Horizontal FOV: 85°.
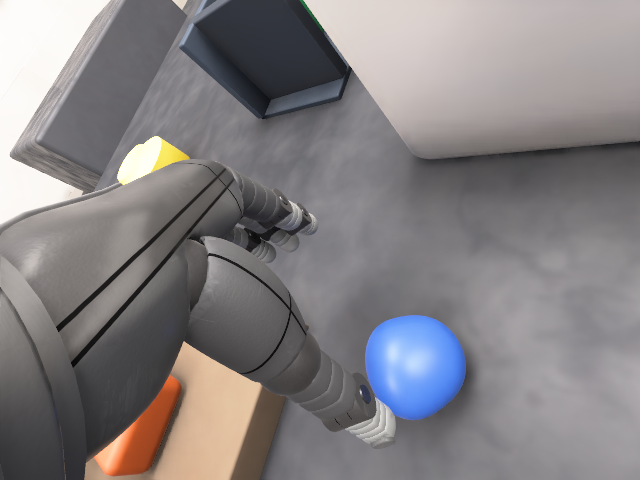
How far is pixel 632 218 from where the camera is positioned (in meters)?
0.162

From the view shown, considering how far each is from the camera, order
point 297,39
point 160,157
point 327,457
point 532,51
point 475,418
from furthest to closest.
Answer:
point 160,157
point 297,39
point 327,457
point 475,418
point 532,51

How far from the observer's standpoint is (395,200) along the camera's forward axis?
24.9 centimetres

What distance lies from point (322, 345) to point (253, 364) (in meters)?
0.161

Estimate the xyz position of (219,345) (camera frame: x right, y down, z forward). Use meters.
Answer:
(-0.022, 0.024, 0.078)

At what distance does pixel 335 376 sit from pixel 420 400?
7.1 centimetres

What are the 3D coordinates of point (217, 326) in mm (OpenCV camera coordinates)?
(-22, 19, 75)

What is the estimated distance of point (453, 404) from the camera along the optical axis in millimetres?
176

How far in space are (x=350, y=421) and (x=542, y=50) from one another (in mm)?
159

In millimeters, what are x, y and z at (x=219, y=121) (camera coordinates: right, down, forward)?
(-141, -167, 490)

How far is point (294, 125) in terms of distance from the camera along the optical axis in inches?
14.52

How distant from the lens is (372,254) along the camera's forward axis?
0.242 meters

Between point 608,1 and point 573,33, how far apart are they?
1.4 cm

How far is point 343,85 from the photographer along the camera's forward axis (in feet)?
1.104

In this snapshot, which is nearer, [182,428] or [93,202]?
[93,202]

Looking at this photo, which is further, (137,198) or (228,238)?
(228,238)

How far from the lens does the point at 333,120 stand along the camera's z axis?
13.04 inches

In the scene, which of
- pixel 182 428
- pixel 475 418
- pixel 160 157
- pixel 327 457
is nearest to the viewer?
pixel 475 418

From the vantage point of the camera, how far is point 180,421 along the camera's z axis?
0.250m

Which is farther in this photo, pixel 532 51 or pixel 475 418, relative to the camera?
pixel 475 418

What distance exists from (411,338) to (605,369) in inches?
3.15

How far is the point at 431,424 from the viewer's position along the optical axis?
178 mm

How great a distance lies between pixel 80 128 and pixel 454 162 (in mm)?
847
